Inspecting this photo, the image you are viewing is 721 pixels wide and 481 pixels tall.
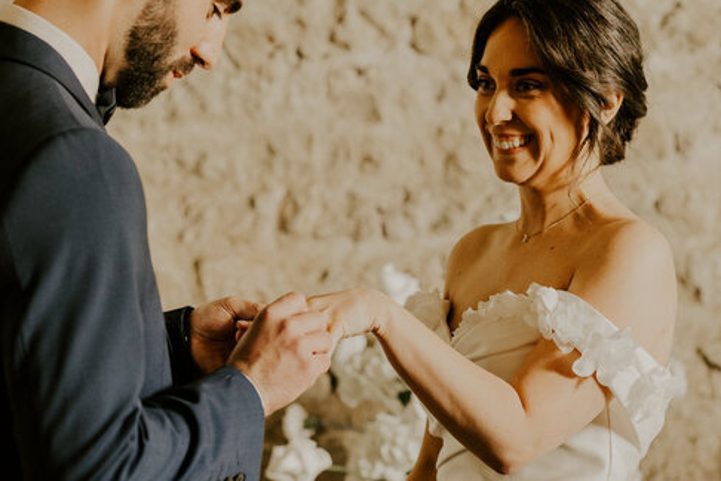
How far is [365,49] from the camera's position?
9.52ft

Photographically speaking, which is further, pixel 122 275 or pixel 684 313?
pixel 684 313

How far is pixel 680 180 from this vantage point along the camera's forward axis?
2.91m

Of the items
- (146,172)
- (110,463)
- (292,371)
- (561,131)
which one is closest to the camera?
(110,463)

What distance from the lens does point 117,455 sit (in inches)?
43.5

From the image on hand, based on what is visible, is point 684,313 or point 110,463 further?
point 684,313

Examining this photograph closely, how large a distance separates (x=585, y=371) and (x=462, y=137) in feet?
4.52

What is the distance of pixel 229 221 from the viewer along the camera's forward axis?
2869mm

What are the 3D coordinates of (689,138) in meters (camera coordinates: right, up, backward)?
(0.88, 0.27, -2.91)

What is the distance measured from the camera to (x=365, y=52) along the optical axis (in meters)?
2.90

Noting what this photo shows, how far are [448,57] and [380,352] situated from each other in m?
0.91

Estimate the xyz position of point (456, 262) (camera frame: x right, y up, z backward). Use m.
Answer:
(0.18, -0.04, -2.06)

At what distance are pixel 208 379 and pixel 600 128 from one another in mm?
867

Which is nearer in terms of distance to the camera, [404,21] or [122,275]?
[122,275]

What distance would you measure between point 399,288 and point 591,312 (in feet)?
2.85

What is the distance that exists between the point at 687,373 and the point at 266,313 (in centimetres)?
181

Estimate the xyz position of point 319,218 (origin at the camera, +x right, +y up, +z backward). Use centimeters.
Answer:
(-11, 6, -288)

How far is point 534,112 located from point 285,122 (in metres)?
1.19

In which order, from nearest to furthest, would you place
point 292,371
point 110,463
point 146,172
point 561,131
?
point 110,463 → point 292,371 → point 561,131 → point 146,172

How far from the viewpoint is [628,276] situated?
166 cm

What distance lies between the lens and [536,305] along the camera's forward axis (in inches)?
64.3

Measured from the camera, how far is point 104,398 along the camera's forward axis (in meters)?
1.10

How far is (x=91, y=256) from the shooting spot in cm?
110
